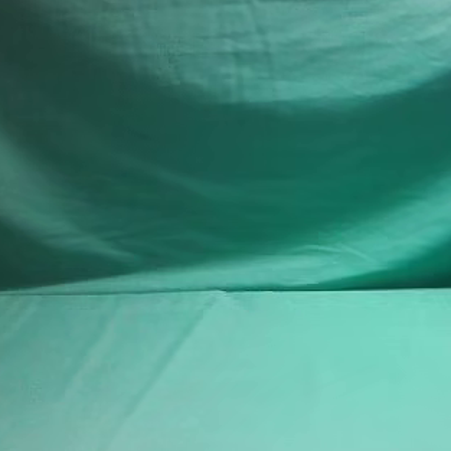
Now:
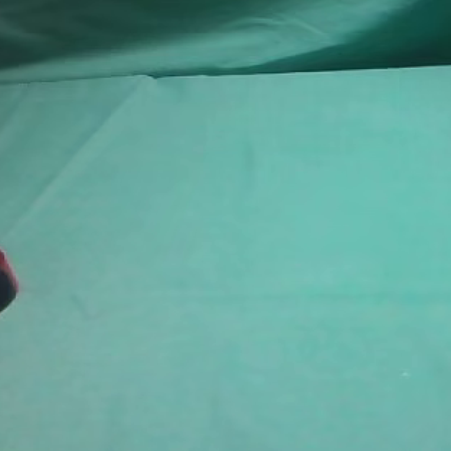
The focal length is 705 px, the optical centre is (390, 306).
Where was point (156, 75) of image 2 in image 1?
[228, 290]
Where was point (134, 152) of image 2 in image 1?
[210, 369]
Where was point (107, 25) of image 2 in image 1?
[190, 248]
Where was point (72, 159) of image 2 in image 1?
[158, 375]
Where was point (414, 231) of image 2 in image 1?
out of view
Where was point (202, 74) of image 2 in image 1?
[267, 289]
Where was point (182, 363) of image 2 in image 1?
out of view
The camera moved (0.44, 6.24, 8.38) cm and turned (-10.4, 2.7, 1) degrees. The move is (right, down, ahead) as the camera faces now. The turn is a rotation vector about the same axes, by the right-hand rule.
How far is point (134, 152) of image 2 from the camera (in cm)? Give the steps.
Same point in image 1: (210, 369)
Lens distortion: small
With the camera's turn undone = (210, 369) rotated by (10.4, -2.7, -1) degrees = (174, 244)
Parallax in y = 244 - 152 = 92 px
Pixels from centre = 244 - 306 = -62 px
Depth = (focal length * move down - pixels from centre * move ahead) / parallax = (705 * 6.24 - (-62) * 8.38) / 92 = (4399.2 - (-519.56)) / 92 = 4918.76 / 92 = 53.5 cm
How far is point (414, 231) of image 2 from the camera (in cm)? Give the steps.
Same point in image 1: out of view, so can't triangulate
Depth by eye ~ 43.0 cm
